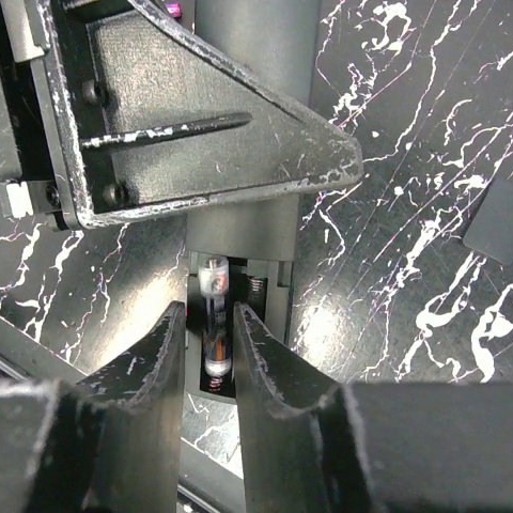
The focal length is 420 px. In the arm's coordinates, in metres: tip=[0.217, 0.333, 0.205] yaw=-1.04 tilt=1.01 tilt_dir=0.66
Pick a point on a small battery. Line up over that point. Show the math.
Small battery: pixel (213, 275)
Where the gripper would land: (210, 315)
Offset right in the picture ≈ 0.003 m
Offset up in the picture ≈ 0.013 m
Picture right, in the arm's axes = (cos(yaw), sin(yaw)) = (cos(-1.04), sin(-1.04)) = (0.506, -0.862)
Picture up, in the arm's axes = (-sin(yaw), cos(yaw)) = (0.862, 0.506)
Move = offset right · picture right + offset up · picture up = 0.003 · (0.506, -0.862) + 0.013 · (0.862, 0.506) = (0.013, 0.004) m
Goal = tip + move = (0.217, 0.333) + (0.013, 0.004) = (0.230, 0.337) m
Distance to move = √(0.013² + 0.004²) = 0.014 m
Lined up before moving (within 0.02 m)? 0.014 < 0.02, so yes
